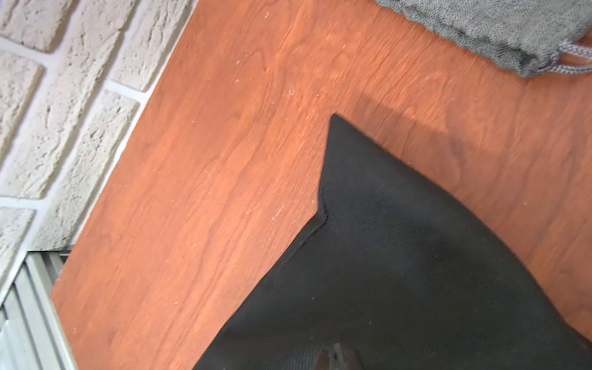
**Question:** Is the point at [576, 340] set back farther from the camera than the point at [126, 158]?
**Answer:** no

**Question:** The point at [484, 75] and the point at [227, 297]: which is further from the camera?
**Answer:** the point at [227, 297]

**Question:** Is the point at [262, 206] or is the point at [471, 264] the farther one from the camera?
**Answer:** the point at [262, 206]

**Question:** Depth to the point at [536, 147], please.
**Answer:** 0.145 meters

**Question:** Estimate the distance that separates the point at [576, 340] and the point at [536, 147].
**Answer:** 0.078 meters

